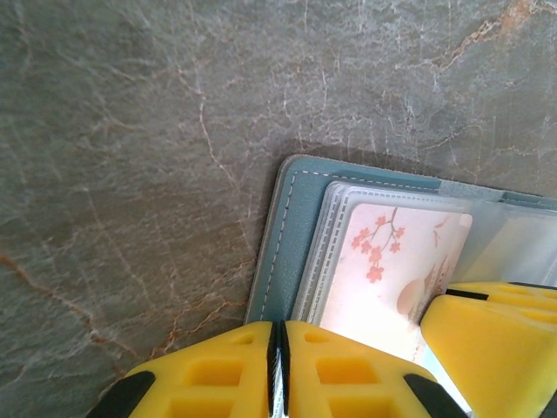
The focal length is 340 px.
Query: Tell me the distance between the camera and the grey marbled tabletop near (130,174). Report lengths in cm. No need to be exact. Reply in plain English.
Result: Approximately 7 centimetres.
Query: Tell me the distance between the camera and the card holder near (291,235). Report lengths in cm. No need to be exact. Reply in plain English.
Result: Approximately 9 centimetres.
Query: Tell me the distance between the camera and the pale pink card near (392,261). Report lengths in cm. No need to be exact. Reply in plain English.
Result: Approximately 10 centimetres.
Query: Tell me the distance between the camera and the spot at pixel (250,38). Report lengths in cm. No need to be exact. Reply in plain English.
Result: Approximately 7 centimetres.
